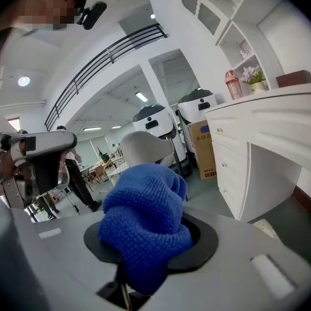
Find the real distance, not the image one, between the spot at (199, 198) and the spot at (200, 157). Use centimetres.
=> 43.2 cm.
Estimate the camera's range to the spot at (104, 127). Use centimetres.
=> 473.7 cm.
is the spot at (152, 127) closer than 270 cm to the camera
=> Yes.
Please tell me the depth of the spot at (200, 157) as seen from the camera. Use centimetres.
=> 97.2 cm.
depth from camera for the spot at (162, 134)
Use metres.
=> 1.150 m.
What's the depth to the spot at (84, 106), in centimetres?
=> 214.9 cm.
